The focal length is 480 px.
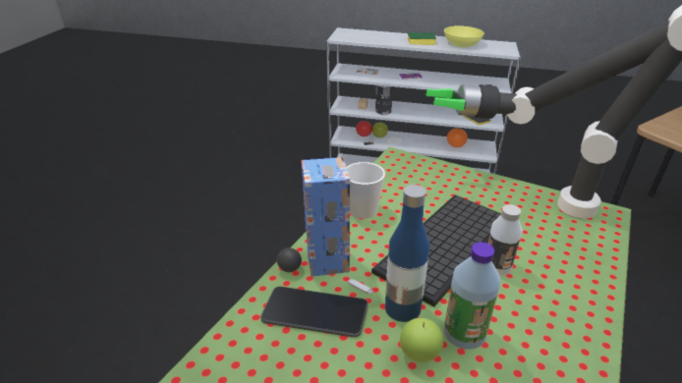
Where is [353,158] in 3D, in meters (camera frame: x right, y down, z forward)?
(0.059, -0.150, 2.191)

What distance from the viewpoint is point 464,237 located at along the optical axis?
2.923ft

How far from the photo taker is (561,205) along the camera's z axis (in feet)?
3.216

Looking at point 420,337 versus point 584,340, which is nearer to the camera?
point 420,337

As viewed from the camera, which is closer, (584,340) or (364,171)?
(584,340)

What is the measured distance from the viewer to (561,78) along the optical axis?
37.14 inches

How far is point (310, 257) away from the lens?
0.807 metres

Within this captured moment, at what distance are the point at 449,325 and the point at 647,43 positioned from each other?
587mm

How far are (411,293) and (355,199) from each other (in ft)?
0.931

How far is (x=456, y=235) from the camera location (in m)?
0.896

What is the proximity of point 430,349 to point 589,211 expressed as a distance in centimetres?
52.3

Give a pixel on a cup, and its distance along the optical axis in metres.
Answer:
(365,192), 0.925 metres

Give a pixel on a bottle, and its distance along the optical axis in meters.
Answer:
(505,239), 0.781 meters

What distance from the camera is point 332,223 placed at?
0.774m

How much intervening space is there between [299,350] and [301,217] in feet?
4.523

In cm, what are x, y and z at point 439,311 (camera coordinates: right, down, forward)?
(16.1, 19.7, 75.9)

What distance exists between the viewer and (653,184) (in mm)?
2150

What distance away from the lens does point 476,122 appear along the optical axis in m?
1.847
